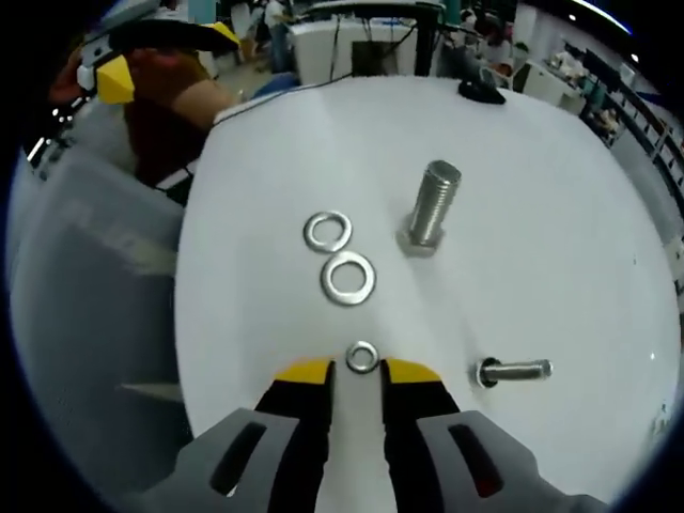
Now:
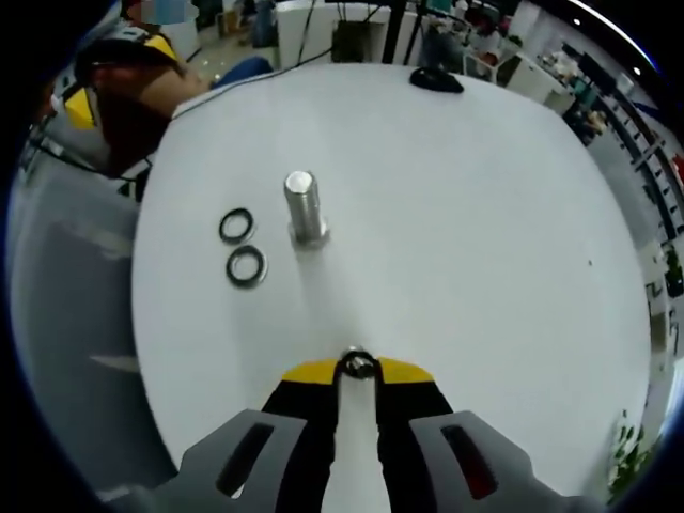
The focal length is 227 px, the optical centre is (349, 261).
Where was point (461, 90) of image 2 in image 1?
[503, 101]
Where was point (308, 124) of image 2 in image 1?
[376, 130]
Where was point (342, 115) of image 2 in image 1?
[408, 123]
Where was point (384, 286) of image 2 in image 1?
[494, 298]
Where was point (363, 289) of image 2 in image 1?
[477, 302]
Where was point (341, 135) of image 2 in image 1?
[414, 142]
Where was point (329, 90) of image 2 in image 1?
[384, 99]
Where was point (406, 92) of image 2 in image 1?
[452, 103]
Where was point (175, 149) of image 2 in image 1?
[219, 154]
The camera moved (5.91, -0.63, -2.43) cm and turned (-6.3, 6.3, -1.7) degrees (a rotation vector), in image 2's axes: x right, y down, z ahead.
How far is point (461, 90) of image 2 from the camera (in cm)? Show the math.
In image 1: (503, 101)
Lens distortion: too large to triangulate
Estimated depth ≈ 29.2 cm
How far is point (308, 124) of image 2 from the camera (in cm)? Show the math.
In image 1: (376, 130)
Lens distortion: too large to triangulate
Estimated depth ≈ 22.9 cm
